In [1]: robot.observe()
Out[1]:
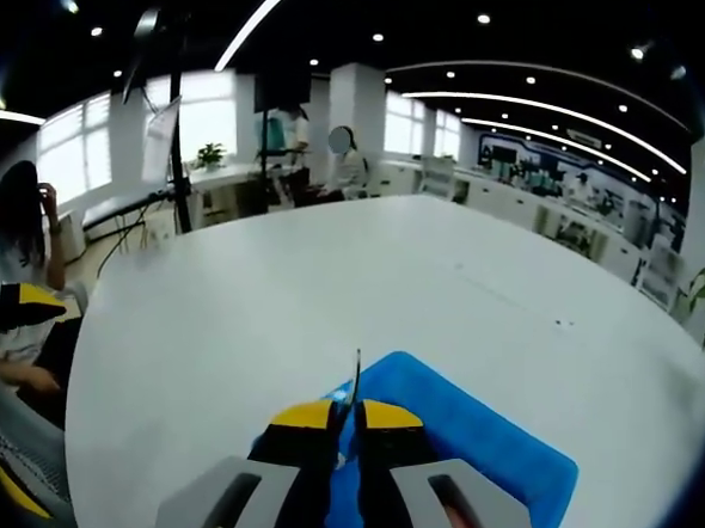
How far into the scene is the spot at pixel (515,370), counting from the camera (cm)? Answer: about 20.8 cm
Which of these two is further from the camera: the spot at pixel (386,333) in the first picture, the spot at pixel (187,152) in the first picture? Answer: the spot at pixel (187,152) in the first picture
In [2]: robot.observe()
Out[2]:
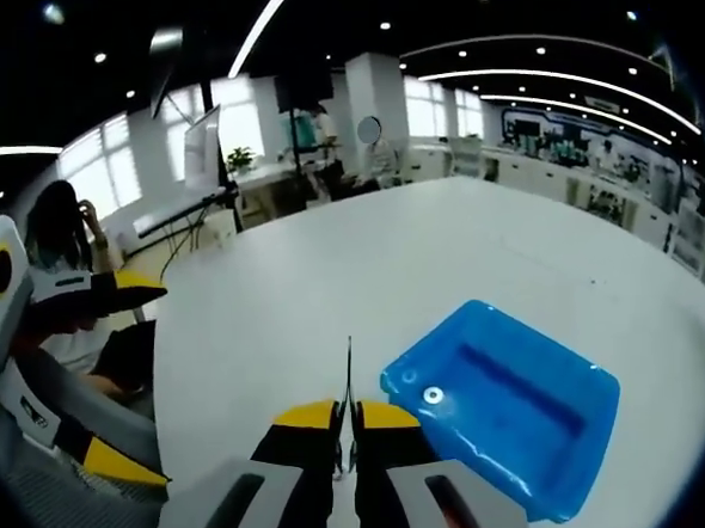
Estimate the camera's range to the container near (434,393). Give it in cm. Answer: about 18.2 cm
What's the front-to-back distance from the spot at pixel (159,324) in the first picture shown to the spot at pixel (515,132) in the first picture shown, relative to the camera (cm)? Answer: about 403.2 cm
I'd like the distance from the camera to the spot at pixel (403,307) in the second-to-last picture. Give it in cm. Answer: about 30.6 cm
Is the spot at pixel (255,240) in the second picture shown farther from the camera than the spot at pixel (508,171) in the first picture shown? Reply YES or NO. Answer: NO
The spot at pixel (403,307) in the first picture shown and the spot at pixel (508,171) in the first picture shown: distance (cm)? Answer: about 540.6 cm
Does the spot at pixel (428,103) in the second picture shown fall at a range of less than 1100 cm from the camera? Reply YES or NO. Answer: YES
